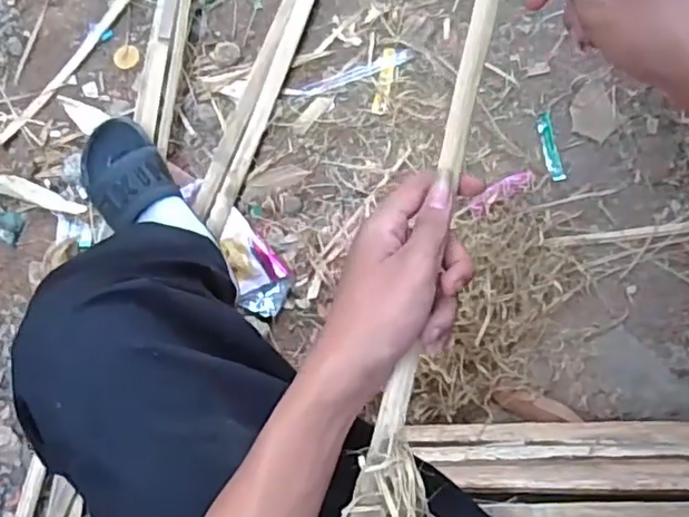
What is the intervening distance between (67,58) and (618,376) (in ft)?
2.803

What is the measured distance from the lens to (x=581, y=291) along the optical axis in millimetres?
843

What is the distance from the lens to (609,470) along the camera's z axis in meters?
0.554

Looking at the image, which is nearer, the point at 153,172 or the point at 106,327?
the point at 106,327

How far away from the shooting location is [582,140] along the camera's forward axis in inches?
34.15

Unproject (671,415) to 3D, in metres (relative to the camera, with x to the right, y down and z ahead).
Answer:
(0.380, 0.183, 0.801)

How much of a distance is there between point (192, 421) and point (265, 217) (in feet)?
1.670

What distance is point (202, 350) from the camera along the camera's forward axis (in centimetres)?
40.3

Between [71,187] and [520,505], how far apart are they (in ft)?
2.322

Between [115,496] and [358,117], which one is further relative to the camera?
[358,117]

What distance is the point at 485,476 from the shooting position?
556 millimetres

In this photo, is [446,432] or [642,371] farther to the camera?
[642,371]

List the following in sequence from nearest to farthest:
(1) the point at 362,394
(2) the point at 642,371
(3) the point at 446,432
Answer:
(1) the point at 362,394, (3) the point at 446,432, (2) the point at 642,371

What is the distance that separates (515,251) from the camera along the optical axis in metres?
0.838

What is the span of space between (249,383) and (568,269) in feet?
1.813

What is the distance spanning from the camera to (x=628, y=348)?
835 millimetres

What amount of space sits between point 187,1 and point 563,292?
625mm

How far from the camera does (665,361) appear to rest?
82.6 cm

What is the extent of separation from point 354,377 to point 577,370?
0.561m

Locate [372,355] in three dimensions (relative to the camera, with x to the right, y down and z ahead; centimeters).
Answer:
(1.4, 5.2, 35.1)

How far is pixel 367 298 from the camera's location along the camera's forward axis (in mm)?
358

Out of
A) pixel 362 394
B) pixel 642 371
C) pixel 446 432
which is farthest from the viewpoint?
pixel 642 371

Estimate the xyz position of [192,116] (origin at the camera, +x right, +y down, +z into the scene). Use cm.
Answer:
(-21.5, -19.9, 89.5)
